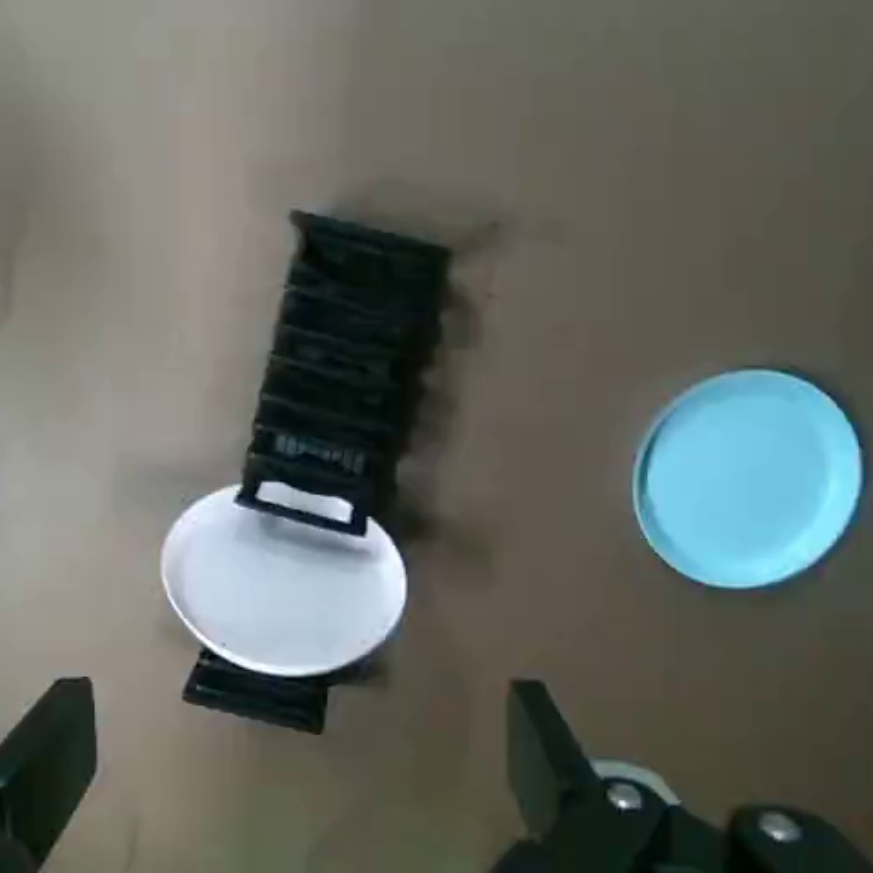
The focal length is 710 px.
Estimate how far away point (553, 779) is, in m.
0.106
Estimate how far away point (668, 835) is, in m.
0.090
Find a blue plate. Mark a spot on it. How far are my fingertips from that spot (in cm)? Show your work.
Where the fingertips would meet: pixel (305, 686), depth ≈ 15.6 cm
Blue plate: pixel (748, 475), depth ≈ 59.6 cm
Forward = object depth − fingertip depth = 59.6 − 15.6 = 44.0 cm
Right of the fingertips ≈ 35.3 cm
Down from the fingertips ≈ -2.4 cm
Straight-line distance = √(forward² + right² + down²) = √(44.0² + 35.3² + (-2.4)²) = 56.5 cm
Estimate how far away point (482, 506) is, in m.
0.616
